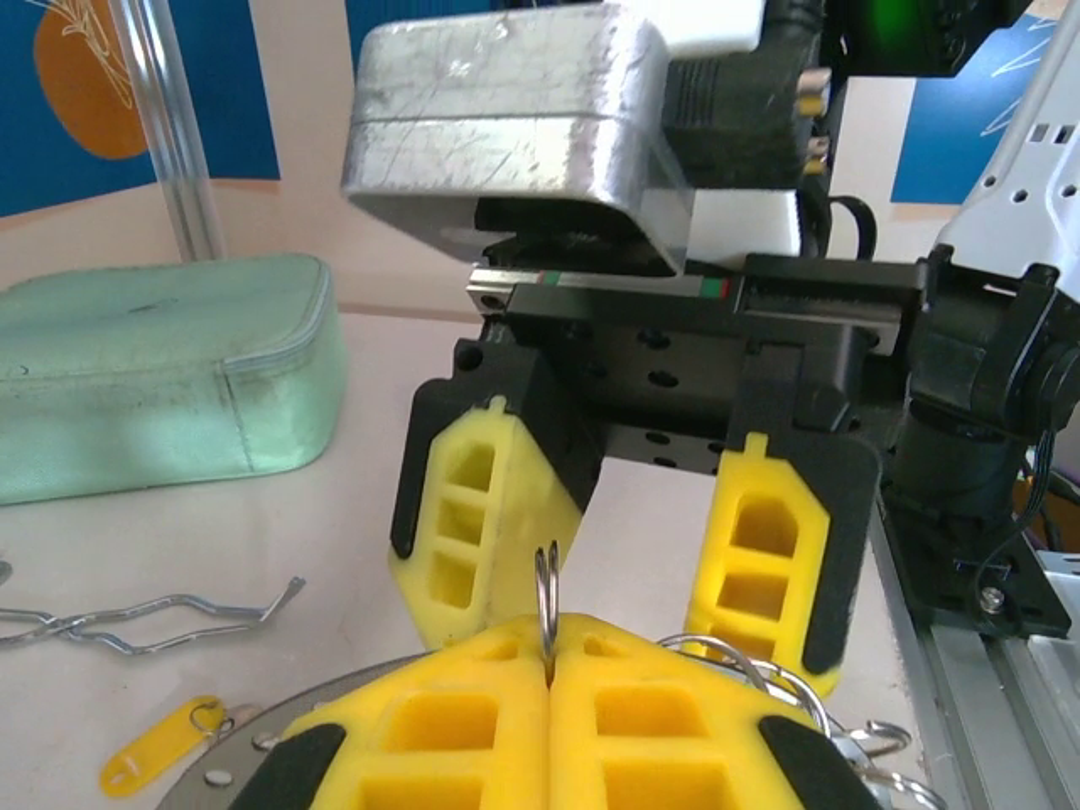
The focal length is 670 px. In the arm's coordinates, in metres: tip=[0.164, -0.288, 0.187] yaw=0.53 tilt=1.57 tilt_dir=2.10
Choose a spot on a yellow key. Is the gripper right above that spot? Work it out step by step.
Yellow key: pixel (161, 745)
Where the gripper would land: below the picture
Gap right in the picture ≈ -0.165 m
Gap up in the picture ≈ 0.112 m
Picture right, in the arm's axes = (cos(yaw), sin(yaw)) = (cos(0.53), sin(0.53)) = (0.863, 0.506)
Picture up, in the arm's axes = (-sin(yaw), cos(yaw)) = (-0.506, 0.863)
Move = gap right × picture right + gap up × picture up = -0.165 × (0.863, 0.506) + 0.112 × (-0.506, 0.863) = (-0.199, 0.013) m
New position = tip + move = (0.164, -0.288) + (-0.199, 0.013) = (-0.035, -0.275) m
Distance to move = √((-0.199)² + 0.013²) = 0.199 m
Lined up (within 0.02 m)? 0.199 ≥ 0.02, so no
